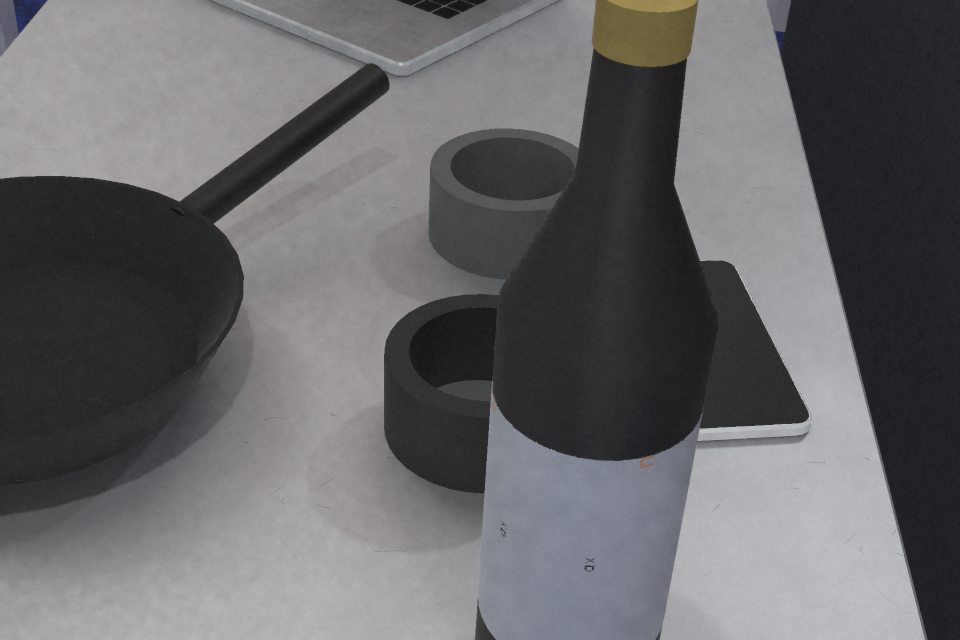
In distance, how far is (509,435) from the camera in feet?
1.554

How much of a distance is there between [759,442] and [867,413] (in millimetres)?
68

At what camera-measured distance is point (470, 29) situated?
3.498ft

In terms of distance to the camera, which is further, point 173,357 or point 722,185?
point 722,185

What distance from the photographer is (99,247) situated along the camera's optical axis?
31.24 inches

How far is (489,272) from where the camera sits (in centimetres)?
80.7

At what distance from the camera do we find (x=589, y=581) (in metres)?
0.492

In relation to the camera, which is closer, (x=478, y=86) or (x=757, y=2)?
(x=478, y=86)

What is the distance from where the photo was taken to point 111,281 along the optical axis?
781 millimetres

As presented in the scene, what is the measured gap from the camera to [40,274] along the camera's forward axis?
0.783 metres

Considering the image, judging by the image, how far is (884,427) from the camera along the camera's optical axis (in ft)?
5.227

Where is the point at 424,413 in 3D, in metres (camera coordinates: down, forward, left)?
(0.044, 0.641, 0.026)

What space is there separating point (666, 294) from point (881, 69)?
1.420 m

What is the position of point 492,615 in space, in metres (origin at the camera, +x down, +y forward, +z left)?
(0.116, 0.531, -0.005)

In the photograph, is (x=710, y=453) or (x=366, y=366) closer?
(x=710, y=453)

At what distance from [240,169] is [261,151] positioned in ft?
0.062

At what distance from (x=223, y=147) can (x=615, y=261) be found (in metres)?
0.547

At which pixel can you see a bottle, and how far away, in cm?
(601,362), 43.6 cm
